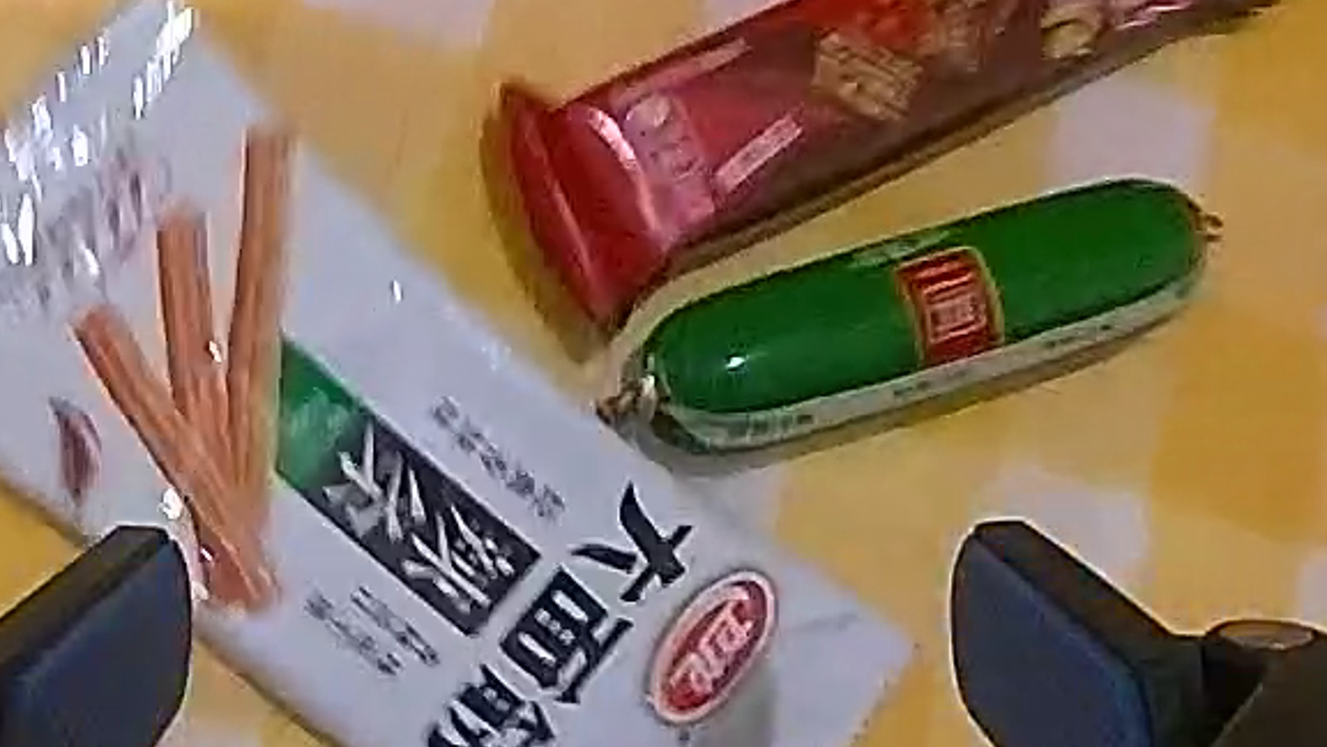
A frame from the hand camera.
**With x counting up from the image's left edge, would assigning the white stick-snack packet @ <355, 478>'s x to the red-brown bar by mistake give an x that is too large or too small? Return JSON.**
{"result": "too small"}

**Suppose a toss meant for the white stick-snack packet @ <355, 478> hit the red-brown bar instead. Did it go wide to the right or left of the target, as seen by the camera? Return JSON.**
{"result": "right"}

